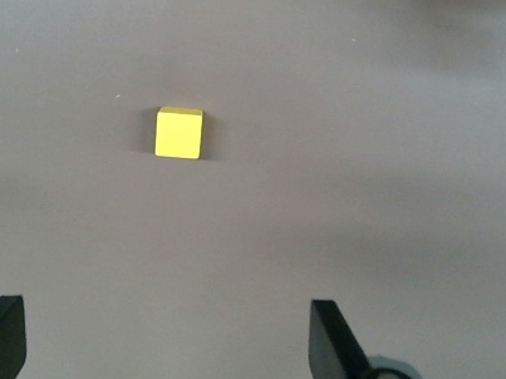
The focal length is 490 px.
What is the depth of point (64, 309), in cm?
64.2
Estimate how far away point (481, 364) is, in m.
0.64
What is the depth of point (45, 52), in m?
0.57
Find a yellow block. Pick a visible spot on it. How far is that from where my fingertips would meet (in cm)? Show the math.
Where the fingertips would meet: pixel (172, 311), depth ≈ 16.4 cm
Yellow block: pixel (180, 126), depth ≈ 54.3 cm
Forward = object depth - fingertip depth = 54.3 - 16.4 = 37.9 cm
Right of the fingertips ≈ -1.6 cm
Down from the fingertips ≈ -7.0 cm
Distance = √(forward² + right² + down²) = √(37.9² + (-1.6)² + (-7.0)²) = 38.6 cm
